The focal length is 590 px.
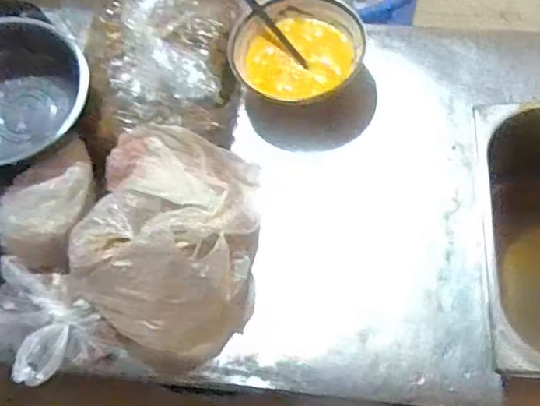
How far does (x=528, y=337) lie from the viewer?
2.596ft

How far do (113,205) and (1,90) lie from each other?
27.8cm

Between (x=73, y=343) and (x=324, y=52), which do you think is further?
(x=324, y=52)

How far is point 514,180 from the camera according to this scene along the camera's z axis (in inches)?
32.70

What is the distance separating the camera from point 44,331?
0.749 metres

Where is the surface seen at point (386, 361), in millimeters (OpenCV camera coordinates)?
(140, 192, 700)

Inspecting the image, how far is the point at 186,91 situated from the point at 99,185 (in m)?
0.181

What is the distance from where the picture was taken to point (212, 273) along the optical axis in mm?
726

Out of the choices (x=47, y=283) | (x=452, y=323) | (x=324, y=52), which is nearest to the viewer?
(x=452, y=323)

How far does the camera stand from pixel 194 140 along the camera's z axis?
833 mm

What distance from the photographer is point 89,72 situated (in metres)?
0.849

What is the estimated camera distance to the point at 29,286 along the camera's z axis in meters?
0.792

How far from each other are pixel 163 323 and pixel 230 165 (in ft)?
0.811

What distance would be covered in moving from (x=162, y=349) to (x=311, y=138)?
1.230 feet

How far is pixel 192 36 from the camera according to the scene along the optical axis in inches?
34.78

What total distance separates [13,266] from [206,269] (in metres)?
0.261

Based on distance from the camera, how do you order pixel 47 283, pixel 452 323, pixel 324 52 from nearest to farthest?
pixel 452 323
pixel 47 283
pixel 324 52

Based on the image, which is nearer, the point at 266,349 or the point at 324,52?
the point at 266,349

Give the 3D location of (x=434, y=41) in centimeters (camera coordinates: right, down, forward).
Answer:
(25.9, -25.4, 91.4)

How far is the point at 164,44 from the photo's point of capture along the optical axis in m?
0.814

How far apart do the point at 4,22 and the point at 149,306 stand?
18.58 inches

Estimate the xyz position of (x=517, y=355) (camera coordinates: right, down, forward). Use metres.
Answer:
(0.240, 0.148, 0.549)
